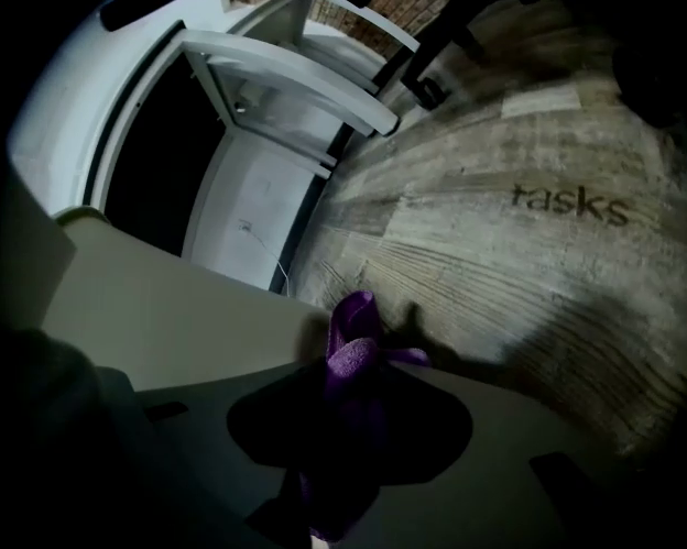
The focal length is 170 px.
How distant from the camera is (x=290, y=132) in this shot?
86.9 cm

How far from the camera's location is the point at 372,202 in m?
0.348

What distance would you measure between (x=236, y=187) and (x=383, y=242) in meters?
1.081

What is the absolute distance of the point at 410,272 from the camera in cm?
19.4

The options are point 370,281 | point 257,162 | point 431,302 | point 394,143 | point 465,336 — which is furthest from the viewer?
point 257,162

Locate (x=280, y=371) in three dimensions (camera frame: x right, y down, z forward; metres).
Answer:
(-0.032, 0.048, 0.073)

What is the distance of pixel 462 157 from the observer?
0.524 feet

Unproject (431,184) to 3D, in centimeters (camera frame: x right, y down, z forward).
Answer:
(12.2, -12.8, 20.2)

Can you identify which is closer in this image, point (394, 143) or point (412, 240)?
point (412, 240)

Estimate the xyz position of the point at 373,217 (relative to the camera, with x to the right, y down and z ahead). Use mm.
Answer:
(60, -115, 322)

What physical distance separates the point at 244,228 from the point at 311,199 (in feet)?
1.545

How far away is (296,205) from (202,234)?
2.139 ft

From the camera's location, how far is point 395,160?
316 mm

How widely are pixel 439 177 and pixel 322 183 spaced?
1.018 meters

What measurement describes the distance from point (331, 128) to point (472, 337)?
4.476 feet

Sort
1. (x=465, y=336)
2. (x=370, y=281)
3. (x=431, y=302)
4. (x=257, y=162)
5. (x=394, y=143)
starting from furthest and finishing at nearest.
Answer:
(x=257, y=162), (x=394, y=143), (x=370, y=281), (x=431, y=302), (x=465, y=336)

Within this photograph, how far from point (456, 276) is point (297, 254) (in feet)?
3.255

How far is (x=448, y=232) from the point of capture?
159 mm

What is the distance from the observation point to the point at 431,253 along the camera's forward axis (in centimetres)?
17.4

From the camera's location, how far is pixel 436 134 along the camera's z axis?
21.7 centimetres

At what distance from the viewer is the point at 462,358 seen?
108 mm

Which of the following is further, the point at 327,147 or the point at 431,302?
the point at 327,147
